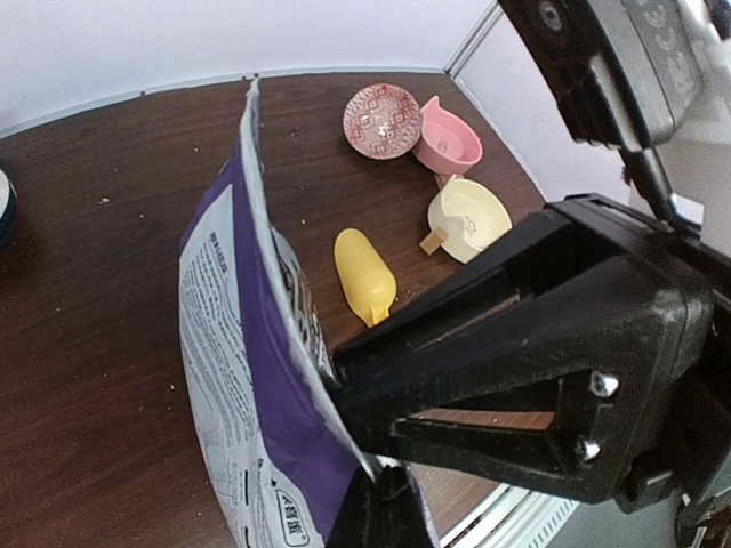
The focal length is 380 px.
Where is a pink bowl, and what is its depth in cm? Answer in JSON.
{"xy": [448, 147], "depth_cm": 61.9}
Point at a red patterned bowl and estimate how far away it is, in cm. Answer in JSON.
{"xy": [382, 119], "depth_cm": 56.2}
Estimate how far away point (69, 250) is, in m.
0.33
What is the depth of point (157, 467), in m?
0.29
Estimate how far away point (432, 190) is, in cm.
59.2
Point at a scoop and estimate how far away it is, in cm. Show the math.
Position in the image: (367, 279)
Endpoints: (343, 289), (383, 261)
Size in pixels = sqrt((383 - 343)**2 + (289 - 261)**2) = 49 px
Real size ~ 5.8 cm
Distance = focal length * real size / size in pixels = 380 * 5.8 / 49 = 45.0 cm
